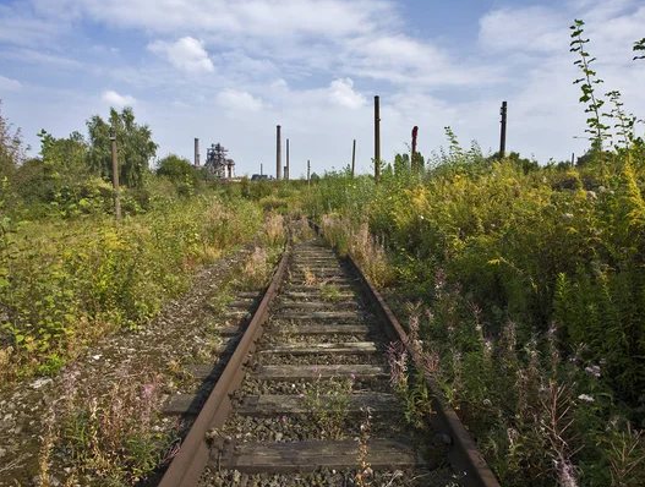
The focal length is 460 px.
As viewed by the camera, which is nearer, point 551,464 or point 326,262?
point 551,464

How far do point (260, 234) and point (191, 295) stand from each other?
224 inches

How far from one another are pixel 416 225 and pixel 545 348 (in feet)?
17.5

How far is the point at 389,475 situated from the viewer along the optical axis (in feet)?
8.45

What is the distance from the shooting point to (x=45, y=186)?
67.0 ft

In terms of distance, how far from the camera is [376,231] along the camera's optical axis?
1145 centimetres

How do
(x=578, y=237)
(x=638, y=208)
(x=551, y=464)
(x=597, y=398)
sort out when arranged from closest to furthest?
1. (x=551, y=464)
2. (x=597, y=398)
3. (x=638, y=208)
4. (x=578, y=237)

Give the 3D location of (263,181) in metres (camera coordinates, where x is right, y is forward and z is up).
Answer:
(-5.15, 40.51, 5.42)

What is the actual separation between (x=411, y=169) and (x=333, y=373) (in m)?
11.3

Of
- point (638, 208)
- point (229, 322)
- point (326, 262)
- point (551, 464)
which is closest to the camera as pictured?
point (551, 464)

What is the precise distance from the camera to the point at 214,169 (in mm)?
71435

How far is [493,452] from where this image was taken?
8.71ft

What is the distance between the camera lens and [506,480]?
2.47m

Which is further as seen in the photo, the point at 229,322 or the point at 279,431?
the point at 229,322

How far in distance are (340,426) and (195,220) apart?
8.21 metres

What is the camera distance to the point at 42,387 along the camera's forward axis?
3.81 metres

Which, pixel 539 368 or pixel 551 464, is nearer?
pixel 551 464

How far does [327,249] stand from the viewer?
11378mm

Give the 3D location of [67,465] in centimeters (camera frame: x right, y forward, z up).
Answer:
(-152, 279, -132)

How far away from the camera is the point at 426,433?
296cm

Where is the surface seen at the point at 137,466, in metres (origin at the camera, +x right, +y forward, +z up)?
(-1.06, 2.69, -1.29)

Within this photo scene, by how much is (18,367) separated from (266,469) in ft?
8.76

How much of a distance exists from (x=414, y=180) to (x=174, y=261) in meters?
7.65
